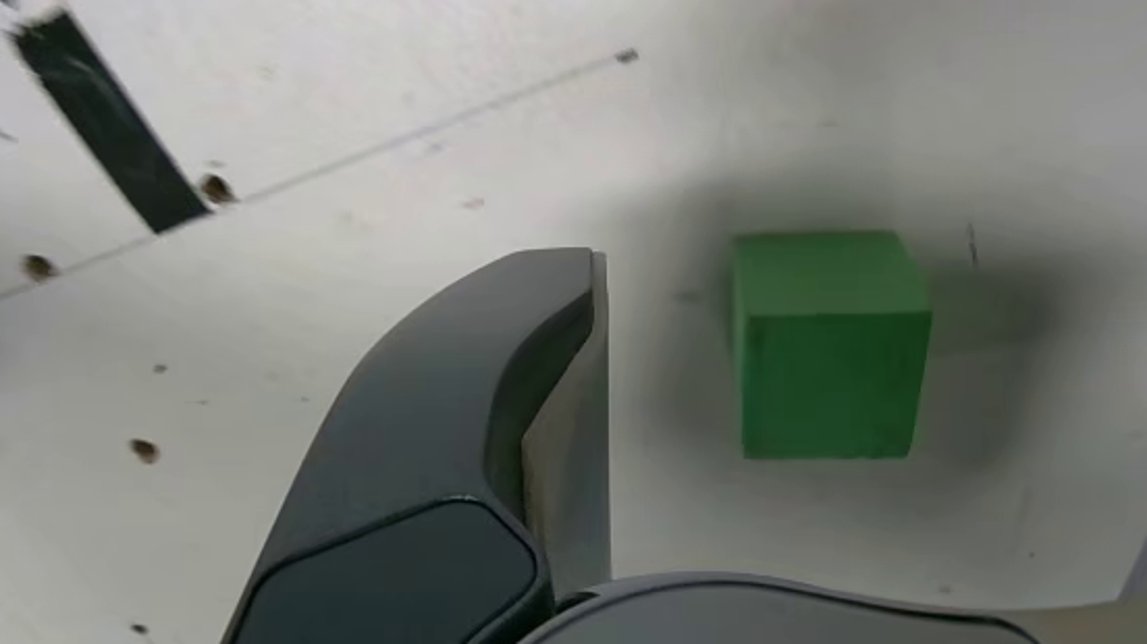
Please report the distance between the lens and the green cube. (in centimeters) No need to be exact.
17 centimetres
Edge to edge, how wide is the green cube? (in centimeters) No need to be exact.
4 centimetres
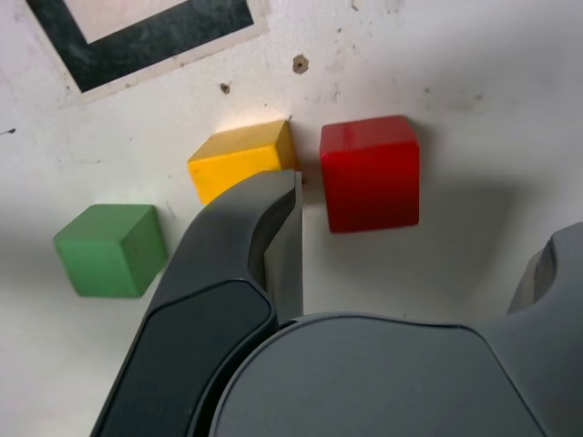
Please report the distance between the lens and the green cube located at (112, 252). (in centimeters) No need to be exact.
19 centimetres
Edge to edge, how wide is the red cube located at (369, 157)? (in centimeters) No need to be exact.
4 centimetres
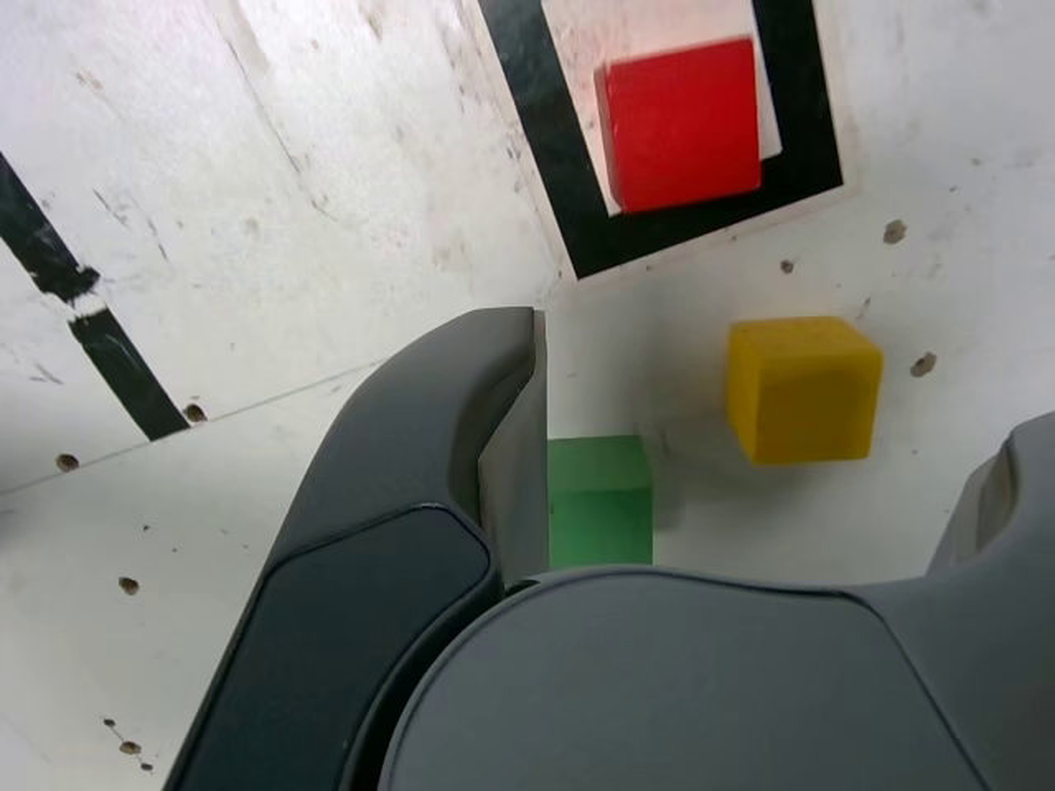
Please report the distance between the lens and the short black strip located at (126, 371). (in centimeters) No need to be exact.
26 centimetres
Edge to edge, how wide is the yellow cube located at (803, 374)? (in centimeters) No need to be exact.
5 centimetres
